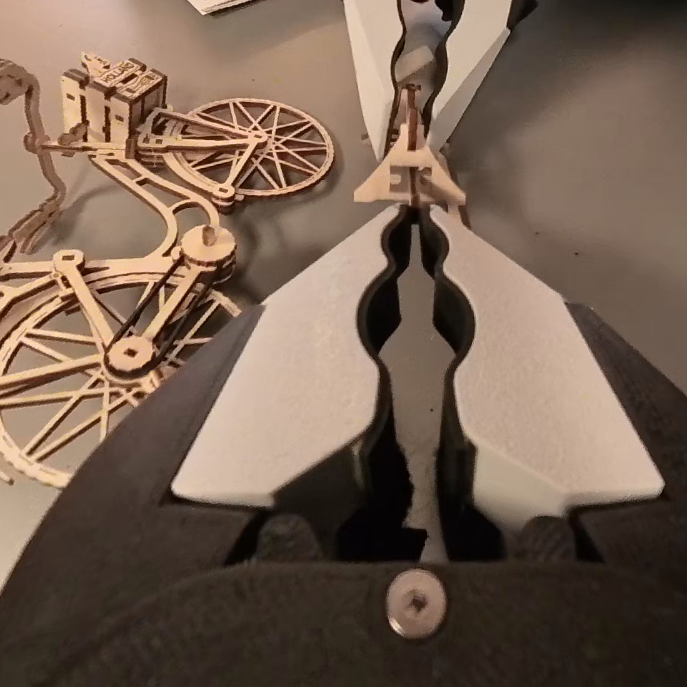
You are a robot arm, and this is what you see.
<question>Estimate the distance from the camera to pixel column 230, row 65. (Unit: centimeters) No need to be exact.</question>
<answer>26</answer>
<question>Determine whether pixel column 513, row 274 is positioned farther from the camera than pixel column 338, row 438. (Y/N)</question>
<answer>Y.</answer>
<question>quick check: pixel column 391, row 86 or pixel column 525, row 131 closer to cam?</question>
<answer>pixel column 391, row 86</answer>
<question>distance between pixel column 513, row 274 and pixel column 230, row 65? (Unit: centimeters) No need to be exact.</question>
<answer>23</answer>
<question>How far off is pixel column 389, row 237 from whoever took this picture? (Unit: centimeters) No need to be exact.</question>
<answer>11</answer>
<question>Camera-to-pixel column 439, row 419 range? (Unit: centimeters) No need to be exact.</question>
<answer>17</answer>
